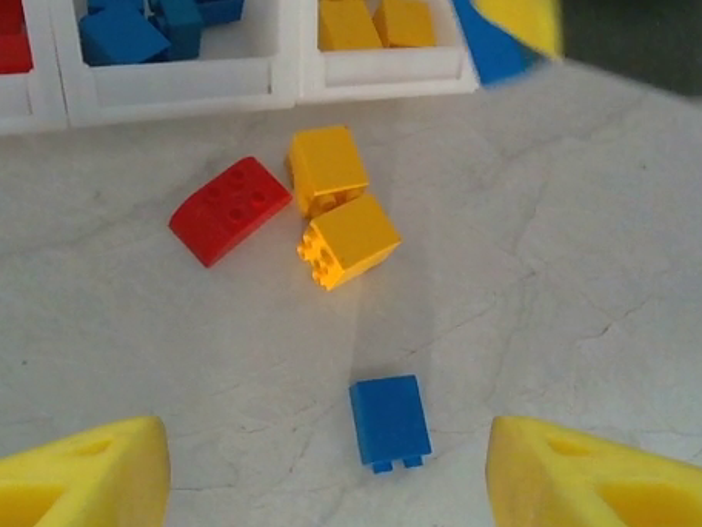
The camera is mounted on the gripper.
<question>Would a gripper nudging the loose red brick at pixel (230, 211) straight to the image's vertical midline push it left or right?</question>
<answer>right</answer>
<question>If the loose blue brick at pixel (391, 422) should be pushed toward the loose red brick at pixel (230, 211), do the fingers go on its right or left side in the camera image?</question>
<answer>right</answer>
